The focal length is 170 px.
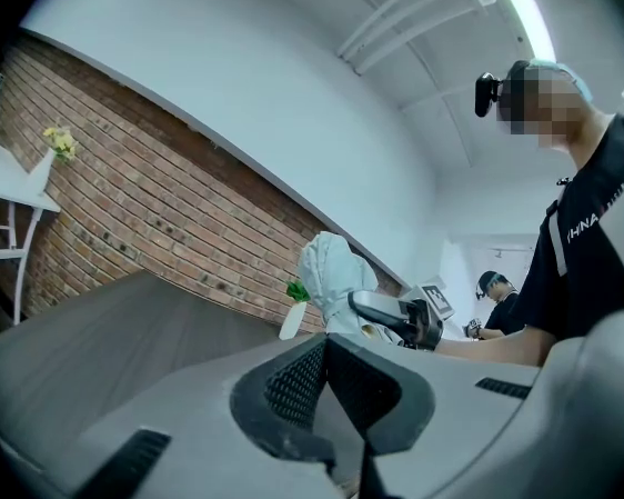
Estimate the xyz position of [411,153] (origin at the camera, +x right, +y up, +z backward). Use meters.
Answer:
(1.046, 1.038, -1.474)

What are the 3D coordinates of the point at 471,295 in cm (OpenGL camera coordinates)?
(416.6, -120.5, -321.7)

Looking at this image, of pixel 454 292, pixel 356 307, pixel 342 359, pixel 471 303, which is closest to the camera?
pixel 342 359

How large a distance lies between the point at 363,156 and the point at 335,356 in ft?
4.246

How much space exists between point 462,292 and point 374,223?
10.859 feet

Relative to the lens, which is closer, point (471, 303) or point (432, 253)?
point (432, 253)

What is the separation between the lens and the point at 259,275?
88.5cm

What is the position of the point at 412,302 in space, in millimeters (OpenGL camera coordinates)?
(136, -73, -198)

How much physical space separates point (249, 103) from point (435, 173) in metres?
2.361

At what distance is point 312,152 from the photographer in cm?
87.8

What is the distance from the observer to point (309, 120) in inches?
33.88

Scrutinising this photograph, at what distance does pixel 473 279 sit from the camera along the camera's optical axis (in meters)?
3.298

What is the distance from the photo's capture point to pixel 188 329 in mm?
417

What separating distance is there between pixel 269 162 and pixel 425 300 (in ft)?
2.734

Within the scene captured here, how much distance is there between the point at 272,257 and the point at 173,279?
50.9cm

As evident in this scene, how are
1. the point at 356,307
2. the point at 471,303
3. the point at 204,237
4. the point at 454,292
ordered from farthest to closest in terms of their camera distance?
the point at 471,303
the point at 454,292
the point at 204,237
the point at 356,307

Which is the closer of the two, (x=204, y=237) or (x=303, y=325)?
(x=204, y=237)

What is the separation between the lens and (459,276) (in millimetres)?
2430

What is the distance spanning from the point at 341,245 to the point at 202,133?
35.91 inches

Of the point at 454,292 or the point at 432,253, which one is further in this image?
the point at 454,292

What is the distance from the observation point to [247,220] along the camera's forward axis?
84.9 centimetres

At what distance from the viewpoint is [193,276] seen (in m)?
0.716

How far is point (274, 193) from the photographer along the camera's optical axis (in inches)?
36.24
